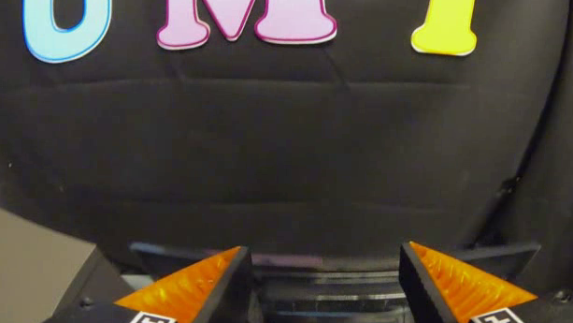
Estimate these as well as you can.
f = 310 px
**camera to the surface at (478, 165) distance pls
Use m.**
about 0.699 metres

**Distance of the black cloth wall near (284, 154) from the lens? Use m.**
about 0.694 metres

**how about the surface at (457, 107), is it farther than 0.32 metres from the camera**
yes

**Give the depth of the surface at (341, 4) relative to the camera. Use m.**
about 0.498 metres

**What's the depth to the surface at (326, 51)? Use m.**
about 0.555 metres

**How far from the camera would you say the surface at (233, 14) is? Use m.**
about 0.518 metres

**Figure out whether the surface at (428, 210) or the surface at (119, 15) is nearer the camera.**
the surface at (119, 15)

